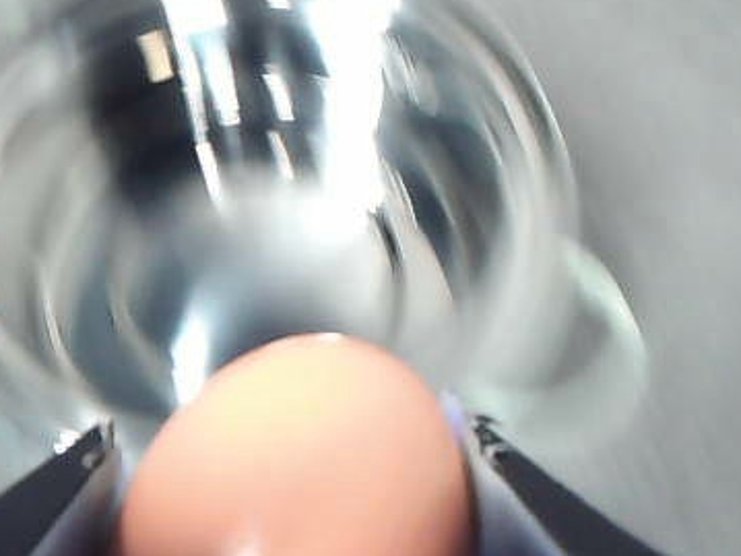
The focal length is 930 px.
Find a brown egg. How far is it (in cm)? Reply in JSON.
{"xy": [292, 544], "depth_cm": 9.8}
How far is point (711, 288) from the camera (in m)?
0.463
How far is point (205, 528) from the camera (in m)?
0.101
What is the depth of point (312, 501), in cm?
10.1
